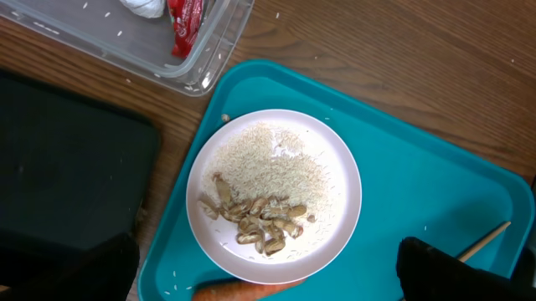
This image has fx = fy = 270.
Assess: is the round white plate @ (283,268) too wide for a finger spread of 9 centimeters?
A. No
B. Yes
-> B.
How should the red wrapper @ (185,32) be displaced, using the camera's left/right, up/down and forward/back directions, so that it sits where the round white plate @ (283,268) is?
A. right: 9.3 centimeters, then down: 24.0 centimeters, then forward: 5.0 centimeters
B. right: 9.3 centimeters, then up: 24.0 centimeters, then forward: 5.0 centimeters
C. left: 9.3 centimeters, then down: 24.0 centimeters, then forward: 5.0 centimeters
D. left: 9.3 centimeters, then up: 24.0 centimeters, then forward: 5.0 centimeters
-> A.
